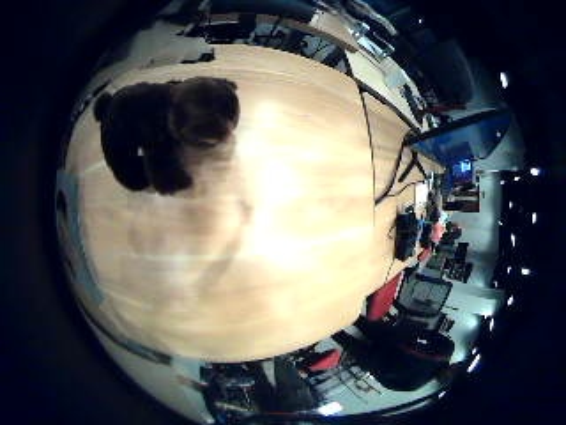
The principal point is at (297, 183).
Prompt: distance from camera to pixel (257, 275), in millimeters? Number only.
Response: 191

Prompt: Say which is nearer to the lens: pixel (342, 229) or pixel (184, 170).
Response: pixel (184, 170)

Prompt: Judging by depth only, is pixel (260, 257) nearer to the viewer than pixel (306, 234)? Write 1 for yes and 0 for no.
Response: 1

Prompt: From where this photo was taken, how far away is pixel (298, 190), in millimeters? Number only.
Response: 223

Prompt: How far is pixel (282, 266) located from pixel (260, 257), in millimeters? Number only.
Response: 41

Prompt: Is the camera more than 510 mm away from pixel (282, 266)? Write 1 for yes and 0 for no.
Response: 0

Prompt: How far is it from pixel (342, 229) over to pixel (257, 275), in millimeters? Number only.
Response: 182

